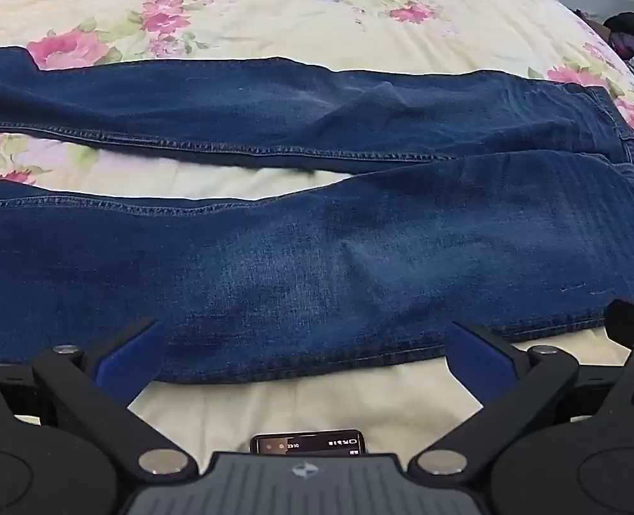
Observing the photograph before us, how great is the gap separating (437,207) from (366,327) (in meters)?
0.15

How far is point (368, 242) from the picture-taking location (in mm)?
400

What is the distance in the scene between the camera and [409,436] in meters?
0.31

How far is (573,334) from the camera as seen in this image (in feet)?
1.20

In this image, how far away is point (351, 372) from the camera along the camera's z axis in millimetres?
334

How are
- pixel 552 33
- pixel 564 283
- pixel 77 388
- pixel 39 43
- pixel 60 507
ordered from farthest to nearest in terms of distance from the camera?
pixel 552 33 → pixel 39 43 → pixel 564 283 → pixel 77 388 → pixel 60 507

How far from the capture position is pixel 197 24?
61.0cm

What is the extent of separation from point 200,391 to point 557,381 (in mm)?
273

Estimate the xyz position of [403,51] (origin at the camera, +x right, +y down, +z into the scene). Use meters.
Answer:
(0.130, -0.300, 0.642)

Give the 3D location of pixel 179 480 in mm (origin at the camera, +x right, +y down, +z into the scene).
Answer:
(-19, 32, 60)

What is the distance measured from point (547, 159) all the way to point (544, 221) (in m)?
0.08

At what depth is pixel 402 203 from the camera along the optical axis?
1.410ft

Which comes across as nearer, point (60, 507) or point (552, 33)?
point (60, 507)

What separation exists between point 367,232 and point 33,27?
1.946 feet

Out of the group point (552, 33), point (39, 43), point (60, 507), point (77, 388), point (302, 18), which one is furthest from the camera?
point (552, 33)

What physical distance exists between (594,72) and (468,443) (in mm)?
879

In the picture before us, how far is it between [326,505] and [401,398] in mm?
282

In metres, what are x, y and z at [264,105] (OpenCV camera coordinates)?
(-0.057, -0.167, 0.501)

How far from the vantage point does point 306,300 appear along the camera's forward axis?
1.159 ft

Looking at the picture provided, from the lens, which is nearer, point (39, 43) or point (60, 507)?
point (60, 507)

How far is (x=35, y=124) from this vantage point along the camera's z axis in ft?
1.42

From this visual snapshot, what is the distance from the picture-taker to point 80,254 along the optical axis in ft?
1.14

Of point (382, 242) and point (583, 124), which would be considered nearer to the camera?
point (382, 242)
